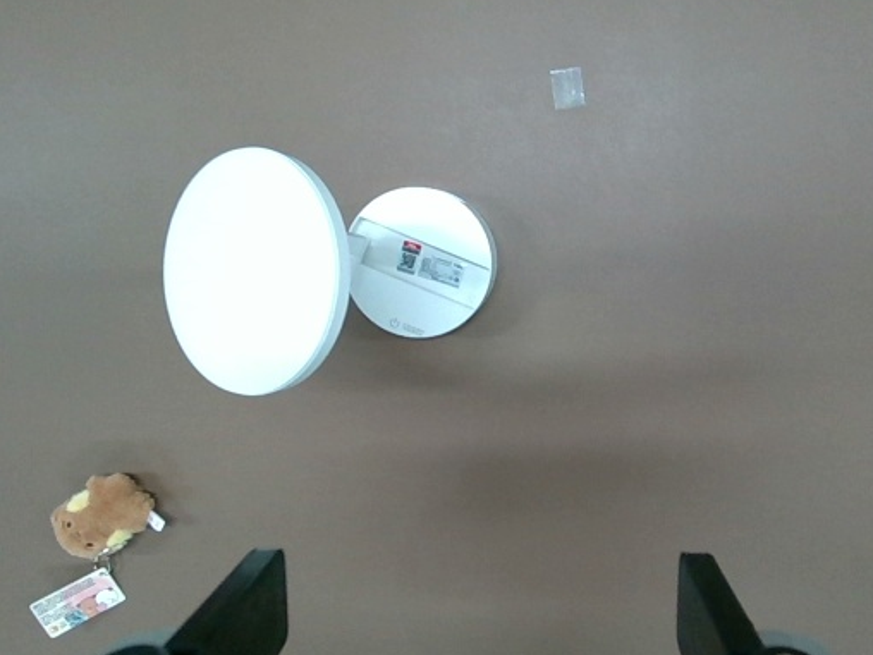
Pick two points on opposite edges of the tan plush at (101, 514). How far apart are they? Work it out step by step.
Physical span ≈ 5.8 cm
Edge pixels: (80, 491), (126, 543)
Span in the image = √((126 - 80)² + (543 - 491)²) = 69 px
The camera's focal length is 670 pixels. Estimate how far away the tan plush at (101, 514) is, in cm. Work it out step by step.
Distance = focal length × physical span / span in the image = 670 × 5.8 / 69 = 56.3 cm
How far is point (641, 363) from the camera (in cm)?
54.7
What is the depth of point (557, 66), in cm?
52.0
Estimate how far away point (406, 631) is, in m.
0.591
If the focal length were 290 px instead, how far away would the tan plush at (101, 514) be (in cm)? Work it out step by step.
Distance = focal length × physical span / span in the image = 290 × 5.8 / 69 = 24.4 cm
